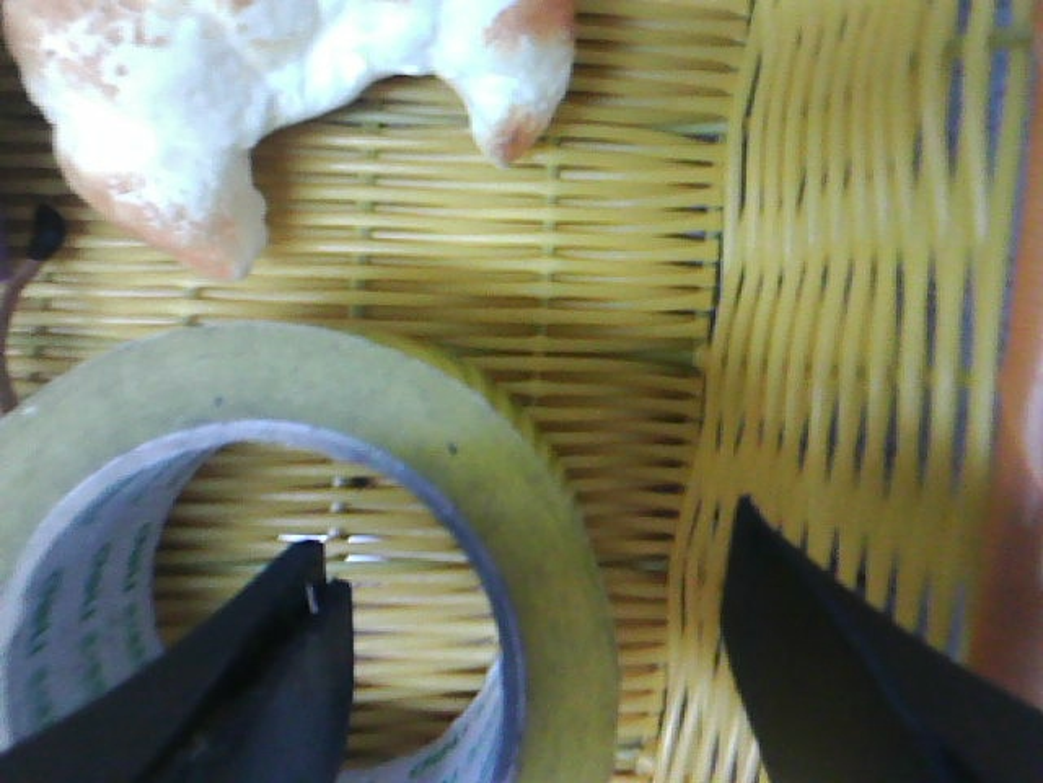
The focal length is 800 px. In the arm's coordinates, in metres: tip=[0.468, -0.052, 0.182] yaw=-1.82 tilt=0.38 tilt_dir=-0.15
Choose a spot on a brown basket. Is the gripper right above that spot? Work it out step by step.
Brown basket: pixel (734, 284)
Where the gripper would land: (538, 583)
Error right in the picture ≈ 0.041 m
Error up in the picture ≈ 0.051 m
Picture right, in the arm's axes = (cos(yaw), sin(yaw)) = (cos(-1.82), sin(-1.82)) = (-0.247, -0.969)
Picture up, in the arm's axes = (-sin(yaw), cos(yaw)) = (0.969, -0.247)
Move = error right · picture right + error up · picture up = 0.041 · (-0.247, -0.969) + 0.051 · (0.969, -0.247) = (0.039, -0.052) m
New position = tip + move = (0.468, -0.052) + (0.039, -0.052) = (0.507, -0.104) m
Length of the move = √(0.039² + (-0.052)²) = 0.065 m
Lined up (within 0.02 m)? 0.065 ≥ 0.02, so no
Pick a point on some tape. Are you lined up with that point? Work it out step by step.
Tape: pixel (100, 452)
Where the gripper would land: (538, 583)
Error right in the picture ≈ -0.065 m
Error up in the picture ≈ 0.022 m
Picture right, in the arm's axes = (cos(yaw), sin(yaw)) = (cos(-1.82), sin(-1.82)) = (-0.247, -0.969)
Picture up, in the arm's axes = (-sin(yaw), cos(yaw)) = (0.969, -0.247)
Move = error right · picture right + error up · picture up = -0.065 · (-0.247, -0.969) + 0.022 · (0.969, -0.247) = (0.037, 0.058) m
New position = tip + move = (0.468, -0.052) + (0.037, 0.058) = (0.505, 0.006) m
Length of the move = √(0.037² + 0.058²) = 0.069 m
Lined up (within 0.02 m)? 0.069 ≥ 0.02, so no
